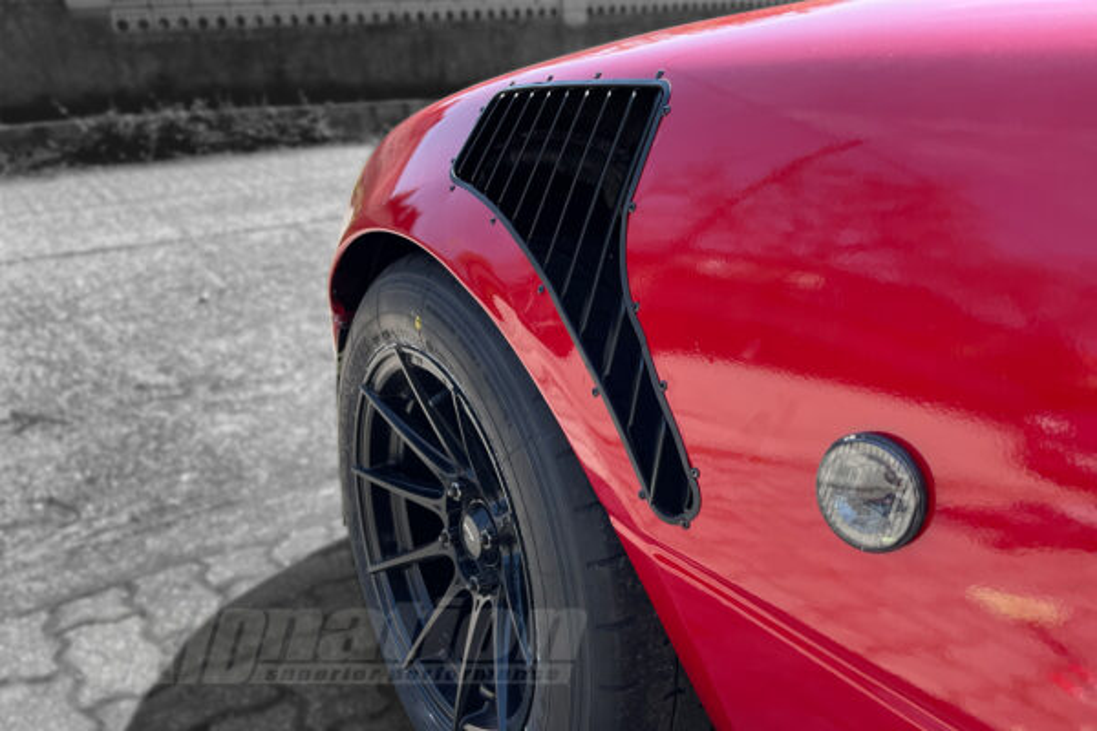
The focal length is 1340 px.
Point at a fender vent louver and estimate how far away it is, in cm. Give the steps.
Location: (582, 243)
Endpoints: (538, 86), (673, 521)
Size in pixels = √((673 − 538)² + (521 − 86)²) = 455 px
Actual size ≈ 35.9 cm
Distance = focal length × actual size ÷ size in pixels = 1340 × 35.9 ÷ 455 = 105.7 cm
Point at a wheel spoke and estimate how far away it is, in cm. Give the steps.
Location: (432, 412)
Endpoints: (397, 348), (459, 463)
Size in pixels = √((459 − 397)² + (463 − 348)²) = 131 px
Actual size ≈ 12.0 cm
Distance = focal length × actual size ÷ size in pixels = 1340 × 12.0 ÷ 131 = 122.7 cm
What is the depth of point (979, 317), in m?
0.819
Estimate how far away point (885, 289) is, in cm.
85.4
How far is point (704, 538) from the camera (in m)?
0.973
